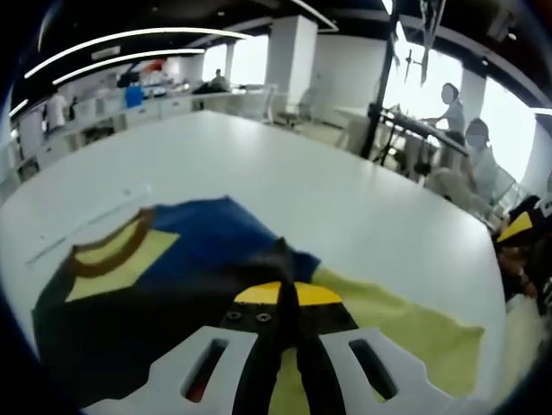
1. how far away is the spot at pixel [226, 99] from the camera in this shot
2292 mm
2. I'd like the distance from the camera to the spot at pixel [227, 110].
2416 mm
3. Between the spot at pixel [165, 129] and the spot at pixel [143, 148], which is at greater depth?
the spot at pixel [165, 129]
